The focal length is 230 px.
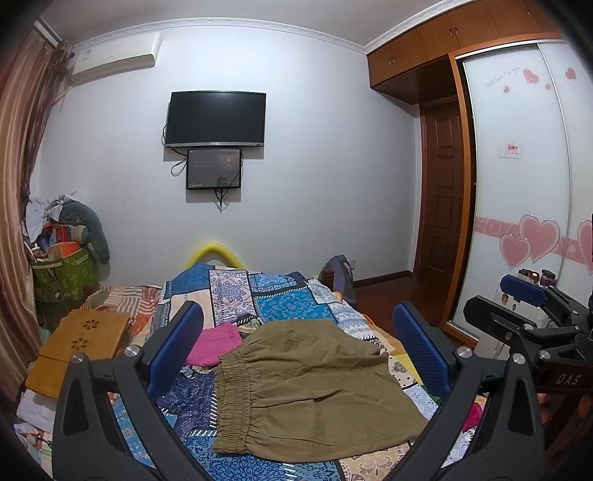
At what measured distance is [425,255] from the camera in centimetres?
221.3

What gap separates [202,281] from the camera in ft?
2.838

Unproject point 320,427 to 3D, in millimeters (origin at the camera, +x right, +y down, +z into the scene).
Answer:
(35, 297, 264)

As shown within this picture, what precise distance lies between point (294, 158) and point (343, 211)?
642 mm

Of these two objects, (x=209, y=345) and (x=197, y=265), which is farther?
(x=197, y=265)

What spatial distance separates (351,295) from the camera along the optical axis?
1.781 metres

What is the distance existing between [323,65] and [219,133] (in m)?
1.178

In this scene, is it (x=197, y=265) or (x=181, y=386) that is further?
(x=197, y=265)

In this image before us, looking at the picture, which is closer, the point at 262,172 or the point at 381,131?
the point at 262,172

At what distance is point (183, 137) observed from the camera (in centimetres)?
134.0

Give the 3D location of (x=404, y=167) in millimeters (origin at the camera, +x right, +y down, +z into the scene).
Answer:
(1156, -771, 2181)

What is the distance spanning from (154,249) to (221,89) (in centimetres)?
132.1

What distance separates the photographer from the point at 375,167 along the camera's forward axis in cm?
203.8

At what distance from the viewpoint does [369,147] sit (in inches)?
77.68

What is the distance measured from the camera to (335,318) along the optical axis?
2.355ft

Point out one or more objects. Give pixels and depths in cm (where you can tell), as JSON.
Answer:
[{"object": "blue patchwork quilt", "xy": [281, 303], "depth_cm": 82.2}, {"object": "air conditioner", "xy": [114, 57]}, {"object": "dark television", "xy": [216, 119], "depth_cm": 140.0}, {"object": "smaller screen", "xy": [214, 168], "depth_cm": 146.9}, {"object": "wooden lap tray", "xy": [81, 348]}, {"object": "bed", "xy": [237, 292], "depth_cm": 85.1}]

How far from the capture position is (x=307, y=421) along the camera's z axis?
272 mm

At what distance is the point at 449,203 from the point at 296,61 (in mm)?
1958
